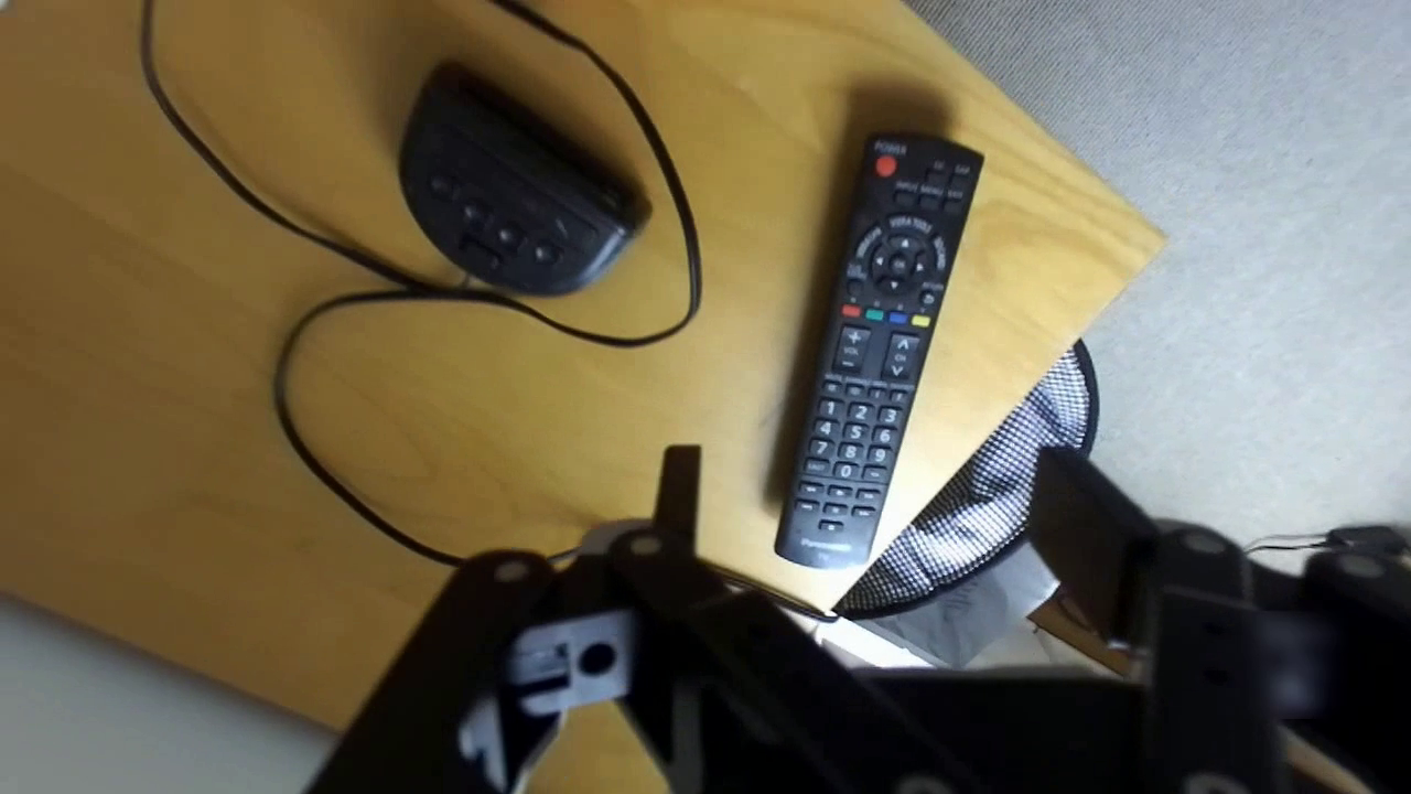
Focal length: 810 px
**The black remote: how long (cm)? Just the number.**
21.3

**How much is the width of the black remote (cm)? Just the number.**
4.7

